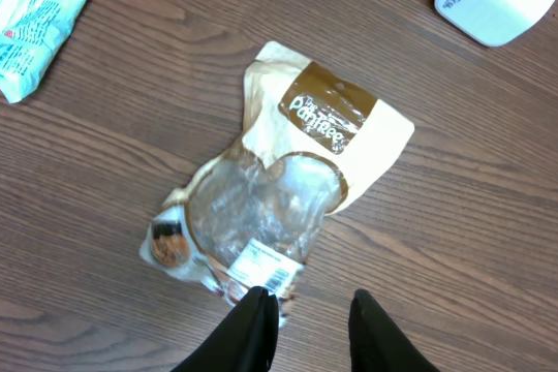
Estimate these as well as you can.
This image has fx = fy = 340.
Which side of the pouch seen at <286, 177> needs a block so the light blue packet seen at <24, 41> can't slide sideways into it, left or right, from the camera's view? Left
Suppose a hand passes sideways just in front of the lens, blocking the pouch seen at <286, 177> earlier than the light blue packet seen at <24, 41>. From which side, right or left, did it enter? Right
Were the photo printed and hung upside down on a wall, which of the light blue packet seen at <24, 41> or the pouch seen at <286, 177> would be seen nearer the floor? The light blue packet
